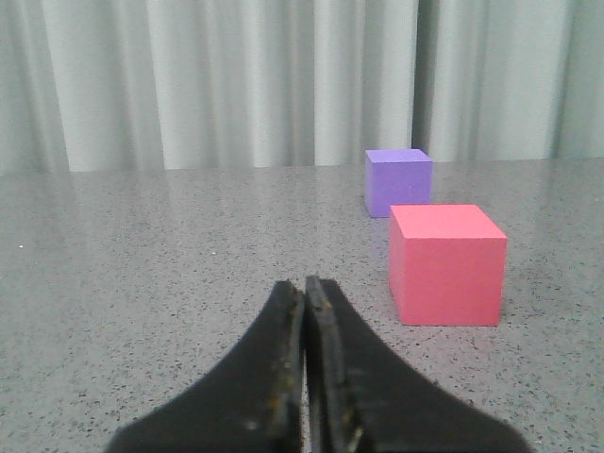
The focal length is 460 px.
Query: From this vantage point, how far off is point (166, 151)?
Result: 69.8 centimeters
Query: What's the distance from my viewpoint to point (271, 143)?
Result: 70.5 centimeters
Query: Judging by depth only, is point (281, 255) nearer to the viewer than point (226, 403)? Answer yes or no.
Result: no
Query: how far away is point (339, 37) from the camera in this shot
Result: 65.6 centimeters
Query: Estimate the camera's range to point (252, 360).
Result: 7.9 centimeters
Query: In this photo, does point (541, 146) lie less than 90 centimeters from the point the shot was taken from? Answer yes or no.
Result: yes
